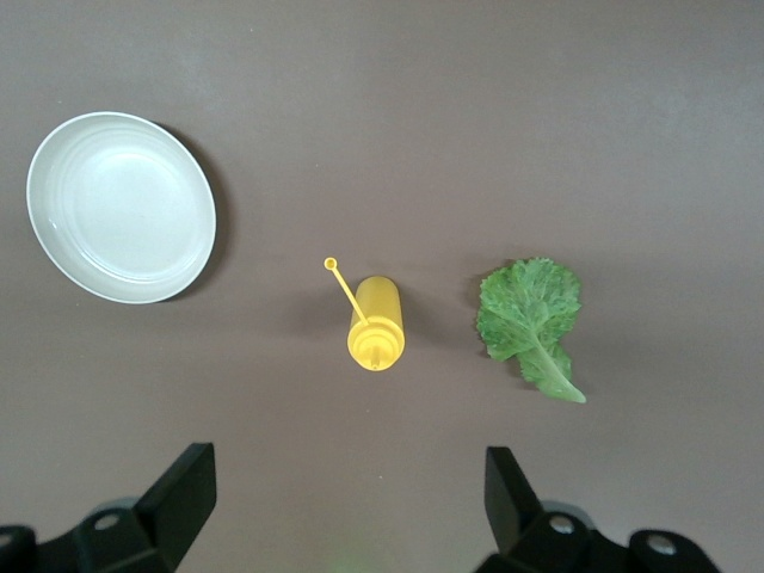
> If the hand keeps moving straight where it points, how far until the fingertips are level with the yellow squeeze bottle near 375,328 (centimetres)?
21.4 centimetres
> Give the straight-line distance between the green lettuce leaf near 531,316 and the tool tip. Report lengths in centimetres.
37.8 centimetres
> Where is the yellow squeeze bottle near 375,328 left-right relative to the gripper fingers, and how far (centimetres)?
0.5 centimetres right
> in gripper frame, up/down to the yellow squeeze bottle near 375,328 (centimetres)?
0.2 centimetres up
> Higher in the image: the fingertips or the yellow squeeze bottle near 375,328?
the yellow squeeze bottle near 375,328
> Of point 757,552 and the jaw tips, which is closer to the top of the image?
the jaw tips
